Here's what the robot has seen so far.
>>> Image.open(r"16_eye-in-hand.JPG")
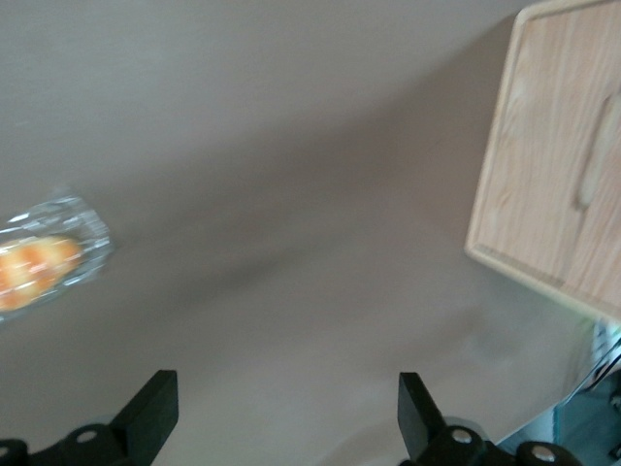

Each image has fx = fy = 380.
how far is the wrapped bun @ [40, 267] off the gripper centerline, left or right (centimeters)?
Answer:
25.0 centimetres left
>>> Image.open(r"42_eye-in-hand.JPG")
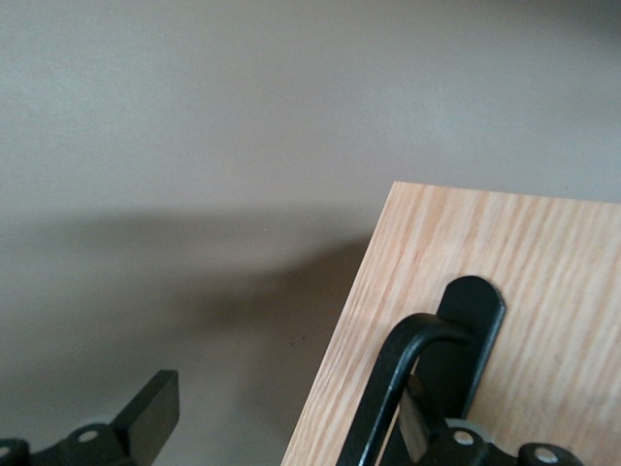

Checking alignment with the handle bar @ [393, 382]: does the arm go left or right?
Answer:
right
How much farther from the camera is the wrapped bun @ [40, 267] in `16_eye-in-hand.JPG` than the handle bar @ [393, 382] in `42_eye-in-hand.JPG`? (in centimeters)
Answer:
22.2 centimetres
